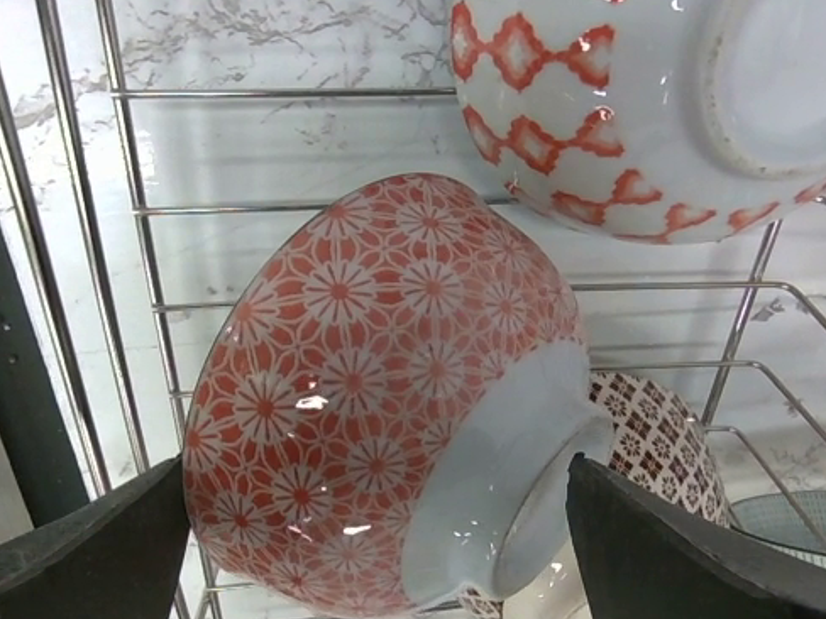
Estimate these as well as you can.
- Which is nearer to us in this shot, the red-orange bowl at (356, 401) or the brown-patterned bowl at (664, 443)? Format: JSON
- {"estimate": "red-orange bowl"}
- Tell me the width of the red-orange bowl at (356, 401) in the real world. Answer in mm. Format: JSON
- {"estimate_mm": 79}
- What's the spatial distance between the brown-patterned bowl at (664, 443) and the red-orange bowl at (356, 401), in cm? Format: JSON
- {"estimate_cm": 12.6}
